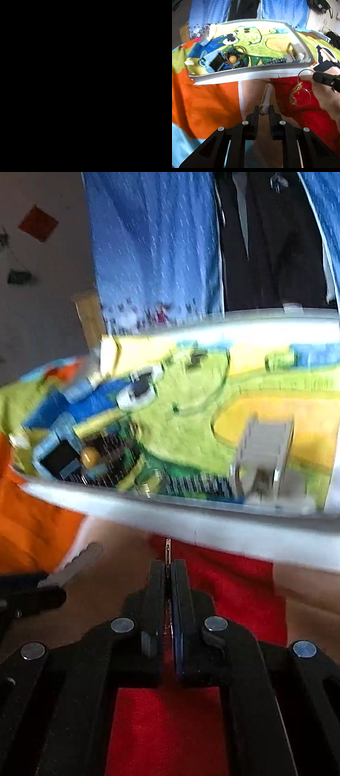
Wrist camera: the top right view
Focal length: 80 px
Query: How wide does the white hair clip near [267, 96] measure?
Result: approx. 1.3 centimetres
